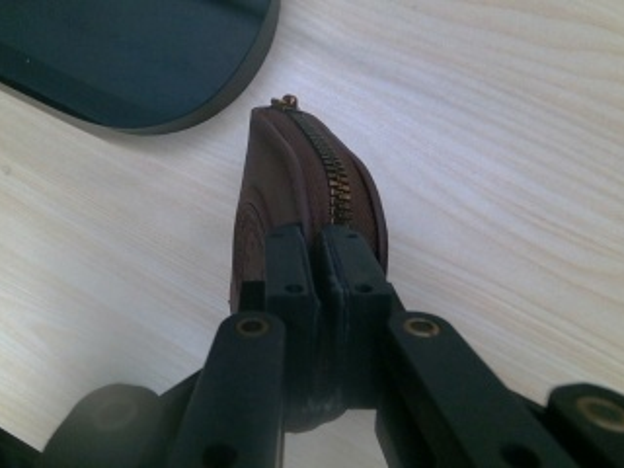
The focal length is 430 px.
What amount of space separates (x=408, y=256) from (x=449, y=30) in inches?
4.80

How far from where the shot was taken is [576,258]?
0.241 metres

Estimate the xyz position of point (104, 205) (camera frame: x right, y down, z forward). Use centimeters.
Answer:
(-12.3, -1.7, 24.1)

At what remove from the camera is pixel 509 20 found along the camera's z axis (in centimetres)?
22.9

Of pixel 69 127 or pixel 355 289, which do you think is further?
pixel 69 127

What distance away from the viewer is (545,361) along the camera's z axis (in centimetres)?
24.7

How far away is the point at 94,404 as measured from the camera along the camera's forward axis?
0.179ft

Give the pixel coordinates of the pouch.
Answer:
[303, 166]

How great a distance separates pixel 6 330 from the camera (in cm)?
24.8

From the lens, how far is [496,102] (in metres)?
0.233

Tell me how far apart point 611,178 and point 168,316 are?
0.255 meters

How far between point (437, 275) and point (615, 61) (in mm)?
141

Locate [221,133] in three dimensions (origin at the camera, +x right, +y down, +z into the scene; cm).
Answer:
(-5.2, -5.7, 23.6)

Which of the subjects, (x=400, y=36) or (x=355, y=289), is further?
(x=400, y=36)

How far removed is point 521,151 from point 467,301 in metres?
0.086

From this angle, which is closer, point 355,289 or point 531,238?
point 355,289

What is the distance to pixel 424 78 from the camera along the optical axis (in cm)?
23.2

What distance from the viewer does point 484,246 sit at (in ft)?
0.791
